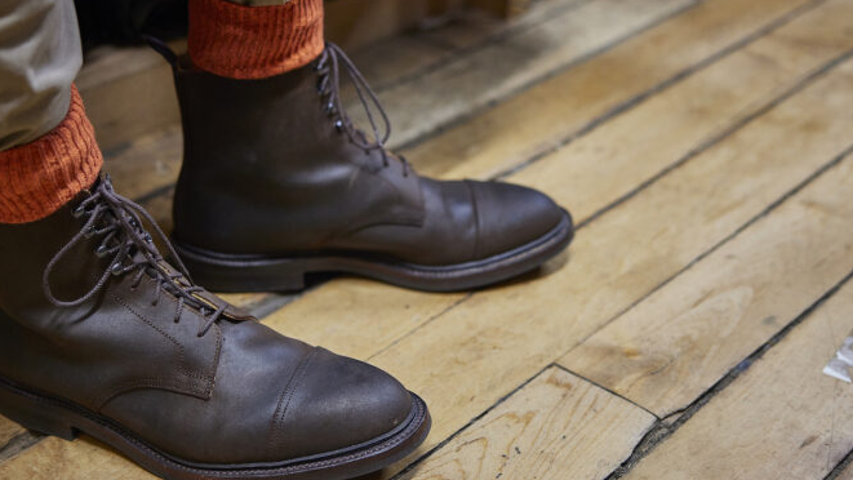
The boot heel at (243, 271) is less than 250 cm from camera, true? Yep.
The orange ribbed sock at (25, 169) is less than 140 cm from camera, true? Yep.
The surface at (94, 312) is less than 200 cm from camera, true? Yep.
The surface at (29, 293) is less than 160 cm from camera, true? Yep.
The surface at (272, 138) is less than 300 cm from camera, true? Yep.
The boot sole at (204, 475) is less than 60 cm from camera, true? Nope.
